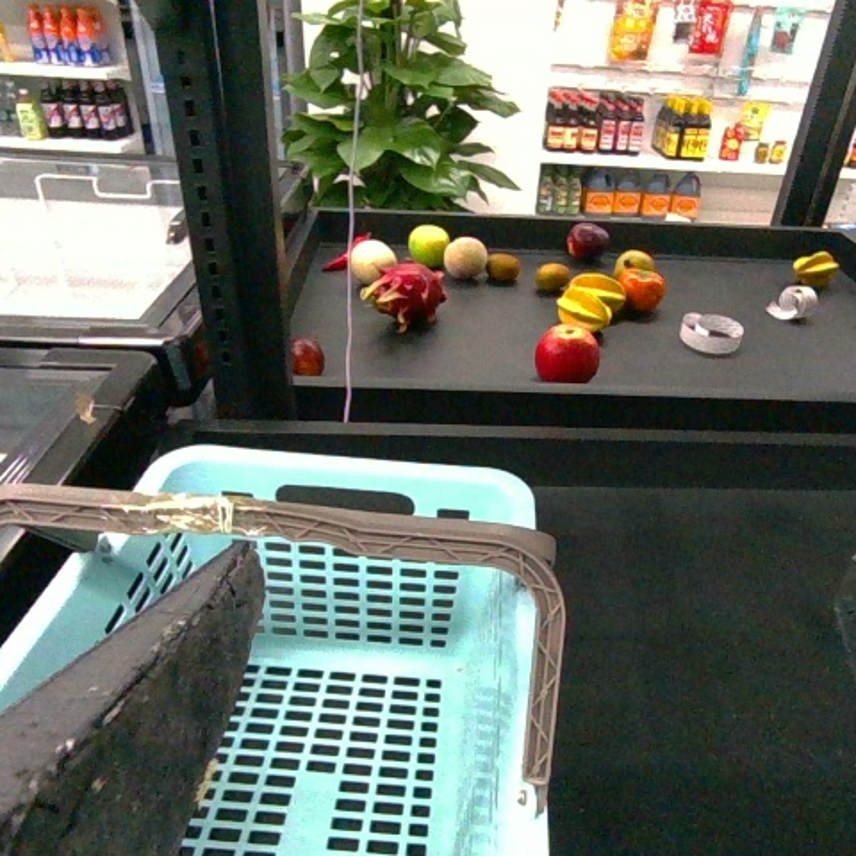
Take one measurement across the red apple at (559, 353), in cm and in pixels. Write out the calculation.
Actual span ≈ 9.1 cm
Endpoints: (535, 353), (598, 353)
Span in pixels = 598 - 535 = 63 px
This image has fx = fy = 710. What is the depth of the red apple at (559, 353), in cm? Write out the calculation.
Distance = focal length · actual span / span in pixels = 710 · 9.1 / 63 = 102.6 cm
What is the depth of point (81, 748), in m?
0.063
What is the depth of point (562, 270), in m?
1.348
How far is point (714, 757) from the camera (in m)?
0.579
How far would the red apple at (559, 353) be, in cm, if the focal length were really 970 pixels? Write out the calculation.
Distance = focal length · actual span / span in pixels = 970 · 9.1 / 63 = 140.1 cm
